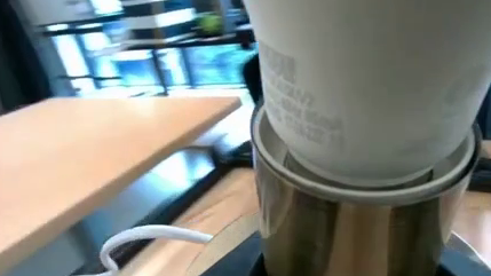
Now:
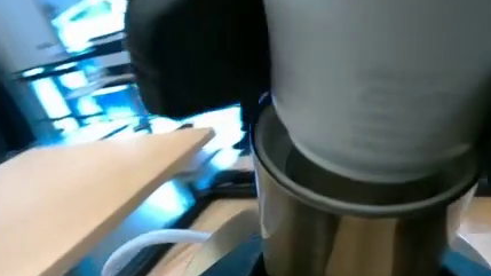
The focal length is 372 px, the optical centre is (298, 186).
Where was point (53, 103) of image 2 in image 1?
[73, 61]
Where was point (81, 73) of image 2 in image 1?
[106, 35]
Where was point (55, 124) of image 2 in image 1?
[73, 82]
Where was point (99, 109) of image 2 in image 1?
[118, 73]
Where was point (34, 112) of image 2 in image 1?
[54, 68]
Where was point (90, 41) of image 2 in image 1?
[120, 1]
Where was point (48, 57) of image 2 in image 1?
[74, 15]
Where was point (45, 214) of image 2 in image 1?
[63, 159]
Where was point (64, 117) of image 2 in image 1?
[83, 77]
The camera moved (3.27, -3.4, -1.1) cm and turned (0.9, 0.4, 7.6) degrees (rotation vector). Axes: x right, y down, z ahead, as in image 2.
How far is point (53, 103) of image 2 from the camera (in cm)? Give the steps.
In image 1: (73, 61)
Lens distortion: small
Corrected for the turn = (73, 61) rotated by (-0.9, -0.4, -7.6) degrees = (56, 98)
Shift in y = 98 - 103 = -5 px, too small to triangulate
Estimated depth ≈ 267.7 cm
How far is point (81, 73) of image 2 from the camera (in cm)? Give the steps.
In image 1: (106, 35)
Lens distortion: small
Corrected for the turn = (106, 35) rotated by (-0.9, -0.4, -7.6) degrees = (86, 68)
Shift in x = 86 - 81 = 5 px, too small to triangulate
Estimated depth ≈ 259.1 cm
